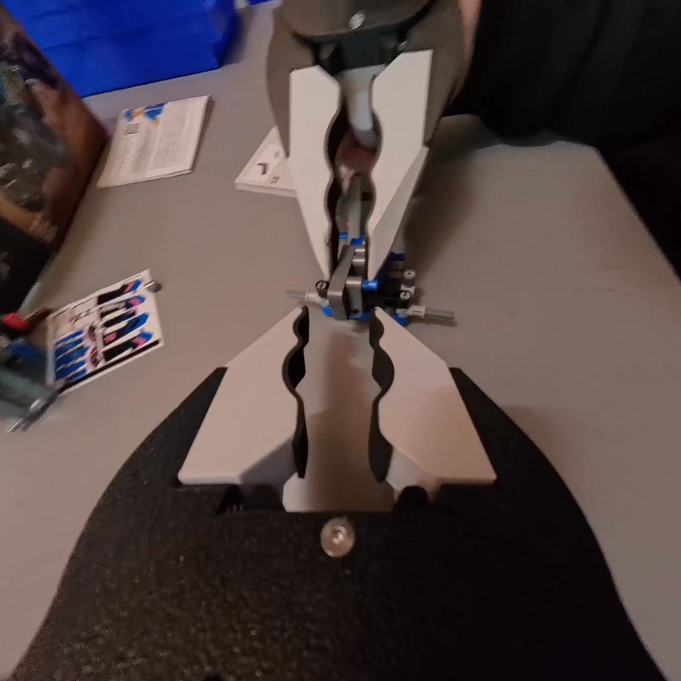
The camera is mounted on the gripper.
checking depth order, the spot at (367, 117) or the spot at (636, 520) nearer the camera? The spot at (636, 520)
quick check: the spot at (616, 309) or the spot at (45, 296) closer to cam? The spot at (616, 309)
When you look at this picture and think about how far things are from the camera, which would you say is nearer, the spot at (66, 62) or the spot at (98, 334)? The spot at (98, 334)
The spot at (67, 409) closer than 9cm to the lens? No
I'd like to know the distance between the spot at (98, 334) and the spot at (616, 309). 34.0cm
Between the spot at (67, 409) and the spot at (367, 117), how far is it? 26.3cm
